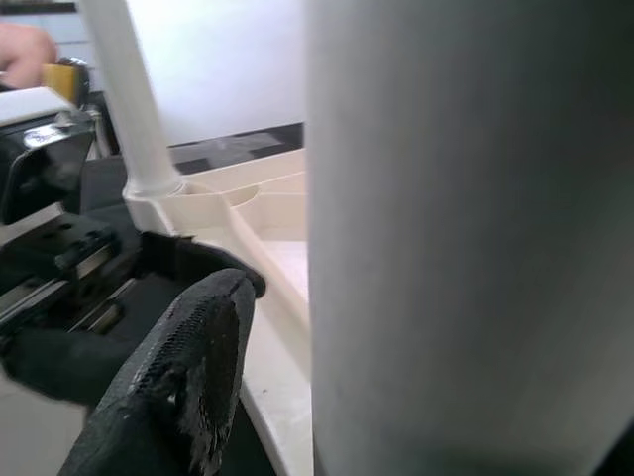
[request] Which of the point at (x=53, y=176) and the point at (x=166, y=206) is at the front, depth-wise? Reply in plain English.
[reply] Between the point at (x=53, y=176) and the point at (x=166, y=206), the lens is nearest to the point at (x=53, y=176).
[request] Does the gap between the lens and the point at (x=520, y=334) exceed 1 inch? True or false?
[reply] true
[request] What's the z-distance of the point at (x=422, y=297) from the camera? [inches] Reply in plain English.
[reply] The point at (x=422, y=297) appears at a camera distance of 2.5 inches.
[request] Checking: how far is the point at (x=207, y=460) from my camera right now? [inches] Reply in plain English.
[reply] The point at (x=207, y=460) has a depth from the camera of 2.8 inches.
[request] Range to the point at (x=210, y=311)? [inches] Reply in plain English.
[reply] The point at (x=210, y=311) sits 2.9 inches from the camera.
